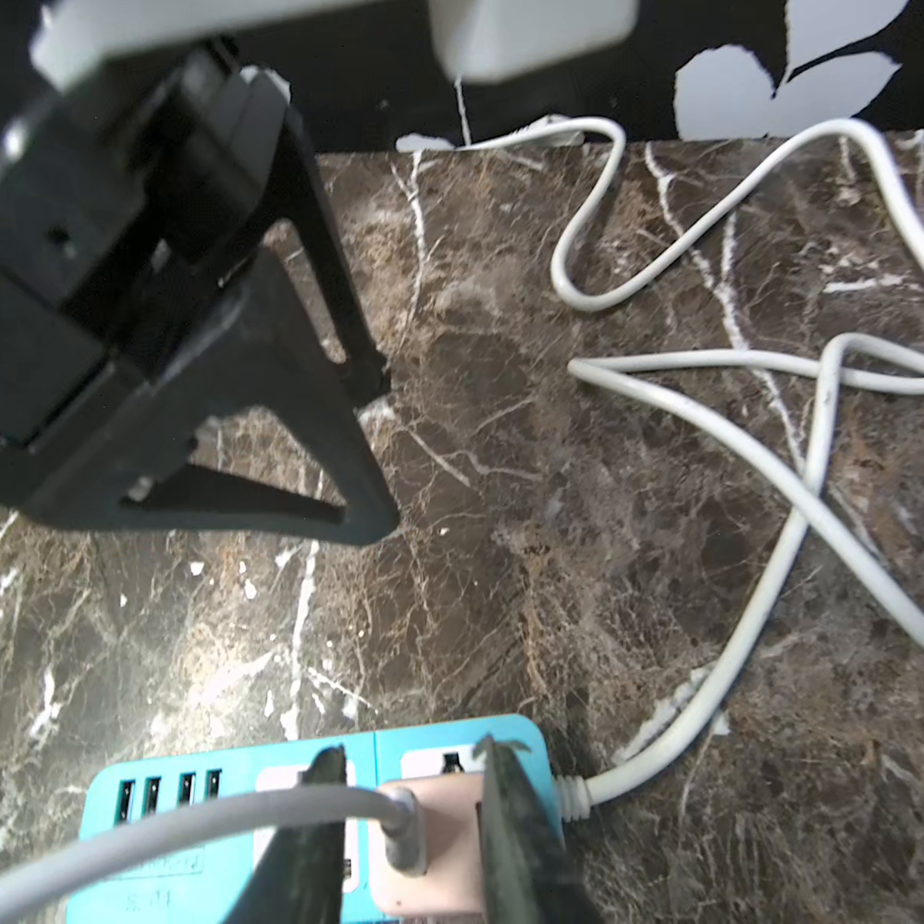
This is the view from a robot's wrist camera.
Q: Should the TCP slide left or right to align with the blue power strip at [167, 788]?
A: left
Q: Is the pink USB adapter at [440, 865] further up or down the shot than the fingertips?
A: down
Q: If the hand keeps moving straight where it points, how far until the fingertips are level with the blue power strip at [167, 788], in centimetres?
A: 5.1
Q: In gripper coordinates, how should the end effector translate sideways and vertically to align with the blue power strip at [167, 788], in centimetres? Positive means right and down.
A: [-8.2, 8.1]
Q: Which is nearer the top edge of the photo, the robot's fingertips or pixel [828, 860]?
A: the robot's fingertips
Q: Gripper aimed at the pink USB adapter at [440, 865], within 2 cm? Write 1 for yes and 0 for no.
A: 0
